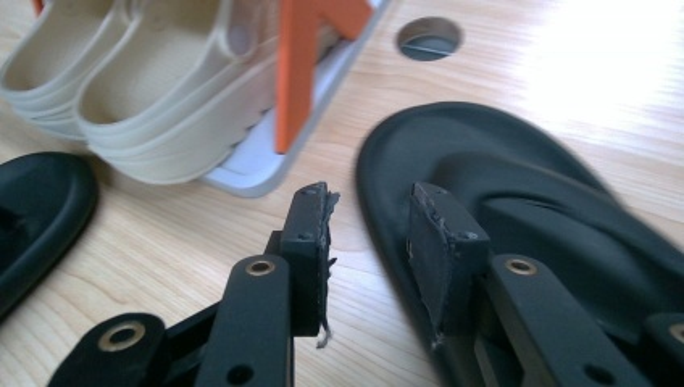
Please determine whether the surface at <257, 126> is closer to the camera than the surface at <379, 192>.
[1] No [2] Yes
[1]
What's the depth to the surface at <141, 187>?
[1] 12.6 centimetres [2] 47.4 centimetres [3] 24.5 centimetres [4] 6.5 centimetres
[3]
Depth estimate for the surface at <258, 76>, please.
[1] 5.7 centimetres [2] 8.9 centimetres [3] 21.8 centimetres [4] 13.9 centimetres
[3]
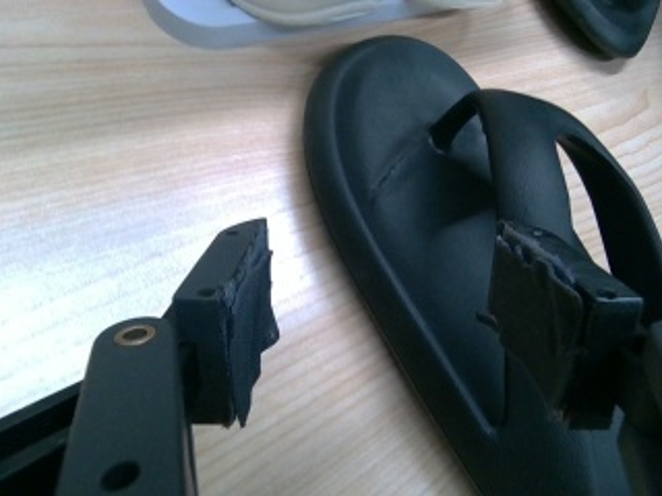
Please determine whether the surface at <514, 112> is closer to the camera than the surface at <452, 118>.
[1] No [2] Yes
[2]
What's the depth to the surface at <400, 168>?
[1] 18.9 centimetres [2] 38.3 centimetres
[1]
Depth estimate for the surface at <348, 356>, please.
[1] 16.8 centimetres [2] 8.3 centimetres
[1]
